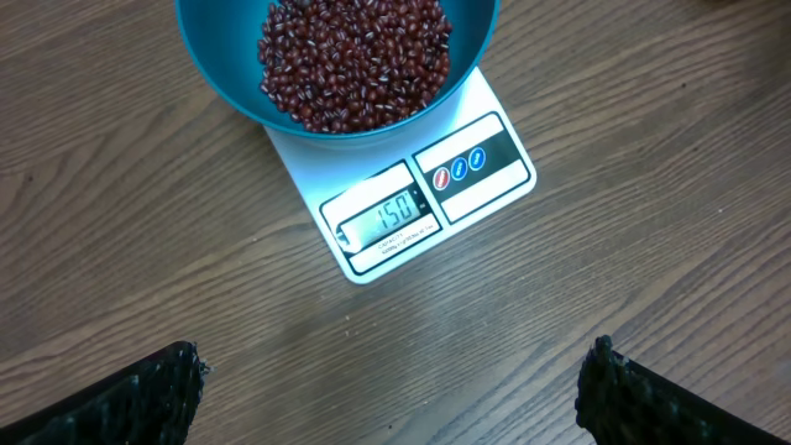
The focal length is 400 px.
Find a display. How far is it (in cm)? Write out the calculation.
Pixel: (393, 211)
Edge pixels: (347, 238), (414, 202)
Size in the image = √((414 - 347)² + (238 - 202)²) = 76 px
Real size ≈ 5.2 cm
Depth = focal length × real size / size in the image = 400 × 5.2 / 76 = 27.4 cm
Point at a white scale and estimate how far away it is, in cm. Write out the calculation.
Pixel: (404, 184)
Edge pixels: (309, 210), (500, 107)
Size in the image = √((500 - 309)² + (210 - 107)²) = 217 px
Real size ≈ 15.1 cm
Depth = focal length × real size / size in the image = 400 × 15.1 / 217 = 27.8 cm
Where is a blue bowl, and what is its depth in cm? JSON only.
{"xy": [218, 22], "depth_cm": 22.9}
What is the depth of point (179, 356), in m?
0.088
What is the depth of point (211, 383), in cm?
27.9
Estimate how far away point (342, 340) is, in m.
0.284
